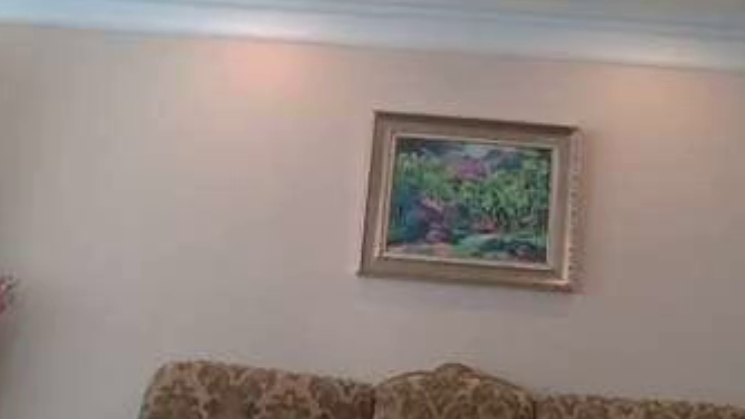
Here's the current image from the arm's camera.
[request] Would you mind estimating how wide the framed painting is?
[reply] 0.79 m
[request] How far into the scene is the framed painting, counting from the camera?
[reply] 3.31 m
